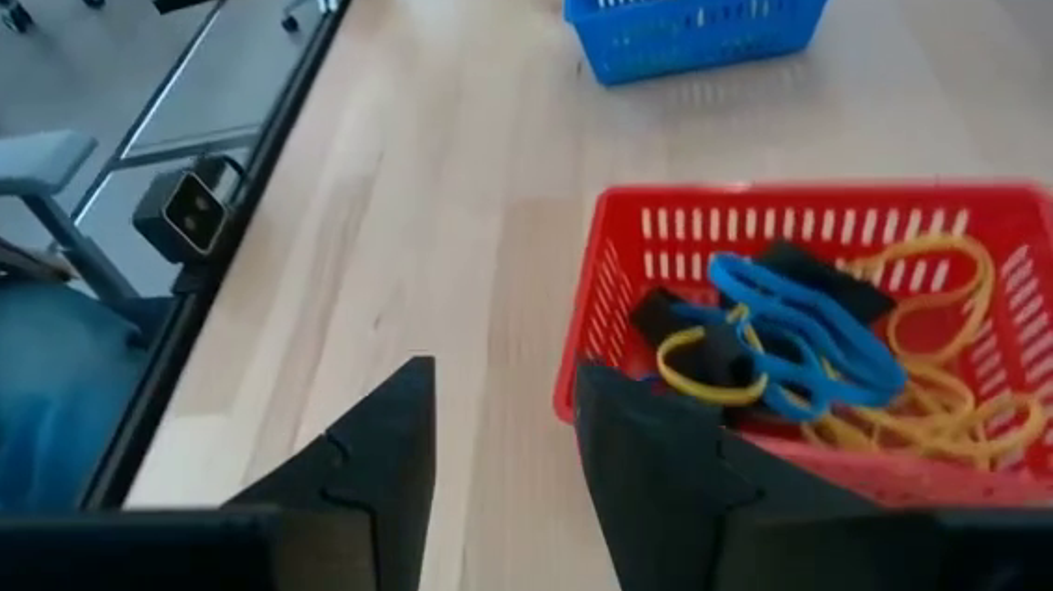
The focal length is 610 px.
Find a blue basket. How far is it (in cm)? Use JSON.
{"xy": [650, 36], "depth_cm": 36.2}
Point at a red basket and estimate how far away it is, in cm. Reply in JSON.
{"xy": [663, 227], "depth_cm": 26.7}
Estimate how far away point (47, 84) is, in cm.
313.2
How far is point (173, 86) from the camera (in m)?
2.653
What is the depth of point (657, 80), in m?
0.391
